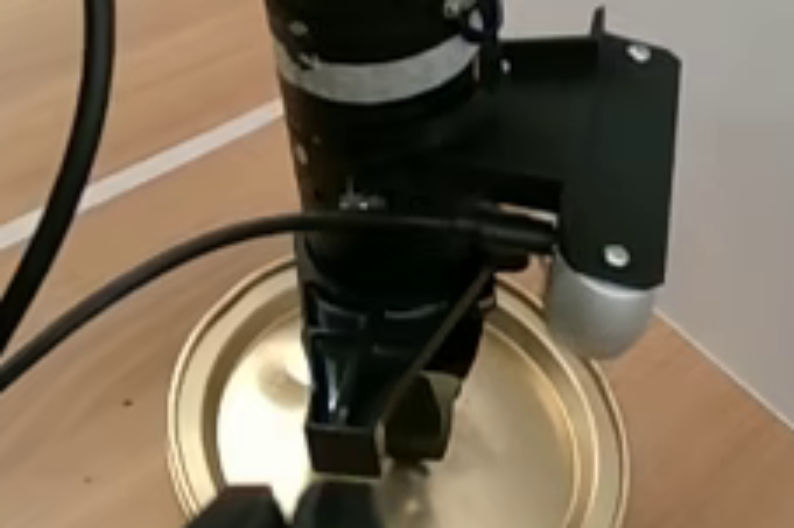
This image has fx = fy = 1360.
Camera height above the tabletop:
47.9 centimetres
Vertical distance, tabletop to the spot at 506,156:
22.1 centimetres
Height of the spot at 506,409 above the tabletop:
6.9 centimetres
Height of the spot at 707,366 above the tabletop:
0.0 centimetres
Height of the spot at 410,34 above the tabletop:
25.8 centimetres
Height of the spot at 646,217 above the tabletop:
22.4 centimetres
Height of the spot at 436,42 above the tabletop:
25.4 centimetres
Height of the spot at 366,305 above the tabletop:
16.8 centimetres
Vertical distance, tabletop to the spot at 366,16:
26.3 centimetres
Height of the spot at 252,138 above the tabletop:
0.0 centimetres
